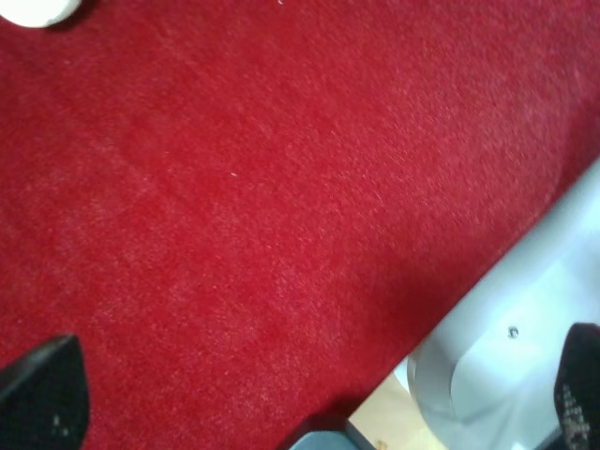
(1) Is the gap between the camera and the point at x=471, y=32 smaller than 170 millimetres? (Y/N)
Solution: N.
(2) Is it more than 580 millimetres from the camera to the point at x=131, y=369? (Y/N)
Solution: N.
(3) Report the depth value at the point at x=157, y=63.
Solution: 307 millimetres.
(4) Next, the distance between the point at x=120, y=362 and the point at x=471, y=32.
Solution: 256 millimetres.
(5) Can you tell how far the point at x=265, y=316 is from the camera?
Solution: 305 millimetres.
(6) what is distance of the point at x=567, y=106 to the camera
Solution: 305 millimetres.
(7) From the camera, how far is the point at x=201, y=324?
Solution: 305 millimetres.
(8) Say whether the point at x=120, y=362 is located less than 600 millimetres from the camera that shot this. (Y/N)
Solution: Y.
